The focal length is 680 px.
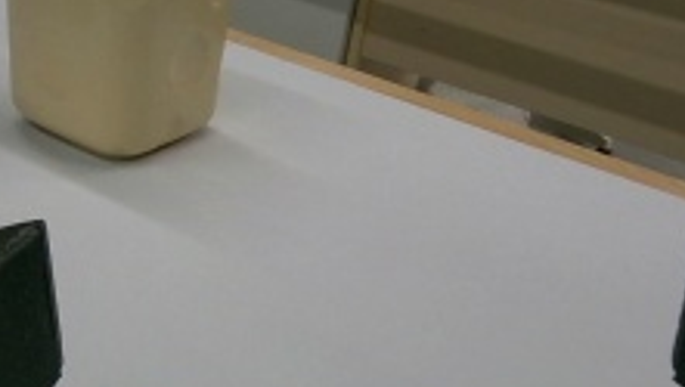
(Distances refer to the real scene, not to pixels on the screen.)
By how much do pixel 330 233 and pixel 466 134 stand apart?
0.17m

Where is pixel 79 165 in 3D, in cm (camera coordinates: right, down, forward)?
(-12.0, -1.3, 30.0)

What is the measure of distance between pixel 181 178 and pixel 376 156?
4.47 inches

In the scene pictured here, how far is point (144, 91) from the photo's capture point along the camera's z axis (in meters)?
0.29

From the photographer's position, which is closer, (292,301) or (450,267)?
(292,301)

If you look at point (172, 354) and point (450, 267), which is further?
point (450, 267)

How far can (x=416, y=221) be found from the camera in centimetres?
31.6

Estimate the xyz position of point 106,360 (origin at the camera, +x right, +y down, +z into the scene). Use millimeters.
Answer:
(-71, 51, 199)

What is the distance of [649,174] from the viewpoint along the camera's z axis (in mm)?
484

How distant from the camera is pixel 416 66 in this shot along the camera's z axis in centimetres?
157.3

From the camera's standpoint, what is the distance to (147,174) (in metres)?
0.30

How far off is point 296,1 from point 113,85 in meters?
1.38

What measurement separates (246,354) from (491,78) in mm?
1376

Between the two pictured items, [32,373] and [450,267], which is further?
[450,267]

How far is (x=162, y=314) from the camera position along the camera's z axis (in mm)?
223

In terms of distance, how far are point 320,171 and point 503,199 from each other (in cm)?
9.7

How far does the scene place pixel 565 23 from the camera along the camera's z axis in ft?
4.57

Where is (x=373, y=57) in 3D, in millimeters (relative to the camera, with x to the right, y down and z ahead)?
(71, -323, 1611)

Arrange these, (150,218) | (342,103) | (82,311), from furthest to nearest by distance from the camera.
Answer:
(342,103) > (150,218) > (82,311)

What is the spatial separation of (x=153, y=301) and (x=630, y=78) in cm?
134.1

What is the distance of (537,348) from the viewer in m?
0.25

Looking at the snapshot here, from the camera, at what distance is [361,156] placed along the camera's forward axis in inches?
14.49

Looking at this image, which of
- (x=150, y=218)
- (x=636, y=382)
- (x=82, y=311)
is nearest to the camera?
(x=82, y=311)
